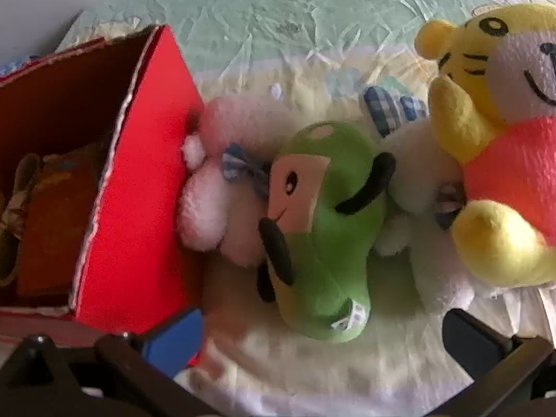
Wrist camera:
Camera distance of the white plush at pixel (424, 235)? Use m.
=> The white plush at pixel (424, 235) sits about 0.221 meters away.
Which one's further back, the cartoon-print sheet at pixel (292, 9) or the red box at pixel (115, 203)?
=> The cartoon-print sheet is farther.
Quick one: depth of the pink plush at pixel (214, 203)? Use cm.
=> Its depth is about 22.6 centimeters.
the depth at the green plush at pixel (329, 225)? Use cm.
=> Looks like 19.9 centimeters.
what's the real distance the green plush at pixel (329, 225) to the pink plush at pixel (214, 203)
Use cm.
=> I'd say 7.4 centimeters.
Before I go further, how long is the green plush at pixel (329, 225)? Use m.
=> Estimated 0.120 meters.
